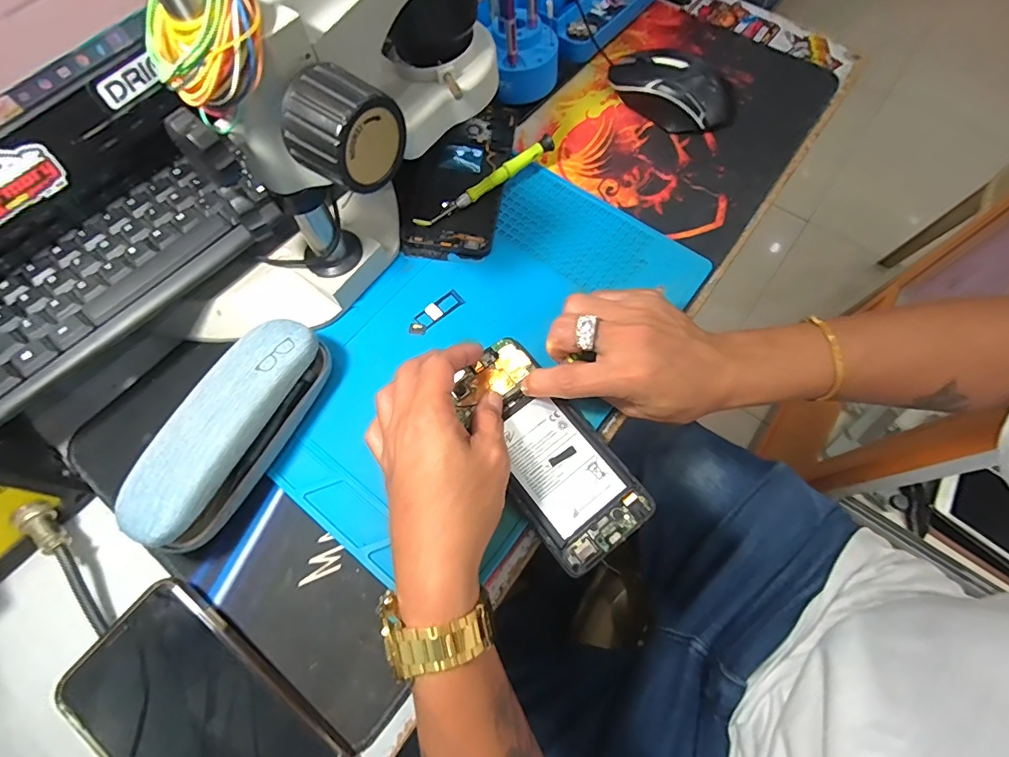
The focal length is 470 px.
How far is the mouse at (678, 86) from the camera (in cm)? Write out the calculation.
Edge pixels: (623, 57), (727, 125)
True span across the line of sight ~ 11.4 cm
Span in pixels = sqrt((727 - 623)**2 + (125 - 57)**2) = 124 px
Depth = focal length * true span / span in pixels = 470 * 11.4 / 124 = 43.2 cm
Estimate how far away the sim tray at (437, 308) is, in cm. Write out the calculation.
Edge pixels: (410, 329), (459, 294)
True span across the line of sight ~ 4.8 cm
Span in pixels = sqrt((459 - 410)**2 + (329 - 294)**2) = 60 px
Depth = focal length * true span / span in pixels = 470 * 4.8 / 60 = 37.6 cm
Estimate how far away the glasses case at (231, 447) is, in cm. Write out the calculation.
Edge pixels: (308, 327), (139, 544)
True span across the line of sight ~ 18.1 cm
Span in pixels = sqrt((308 - 139)**2 + (544 - 327)**2) = 275 px
Depth = focal length * true span / span in pixels = 470 * 18.1 / 275 = 30.9 cm
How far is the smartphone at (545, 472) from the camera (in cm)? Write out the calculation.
Edge pixels: (466, 366), (618, 547)
True span across the line of sight ~ 16.0 cm
Span in pixels = sqrt((618 - 466)**2 + (547 - 366)**2) = 236 px
Depth = focal length * true span / span in pixels = 470 * 16.0 / 236 = 31.9 cm
